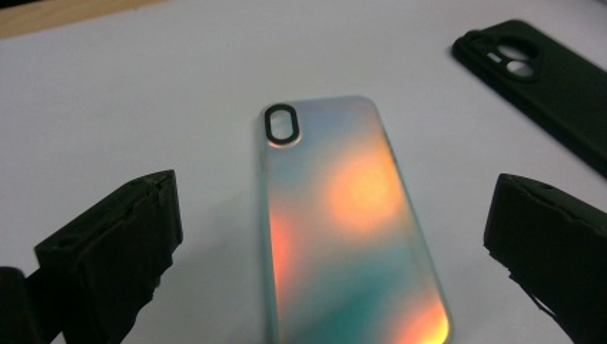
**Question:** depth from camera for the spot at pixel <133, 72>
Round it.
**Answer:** The spot at pixel <133, 72> lies at roughly 0.22 metres from the camera.

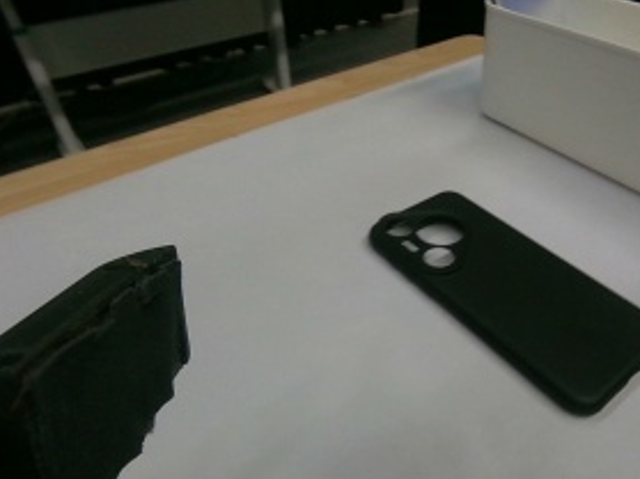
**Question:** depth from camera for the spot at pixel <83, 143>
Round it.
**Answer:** The spot at pixel <83, 143> lies at roughly 1.77 metres from the camera.

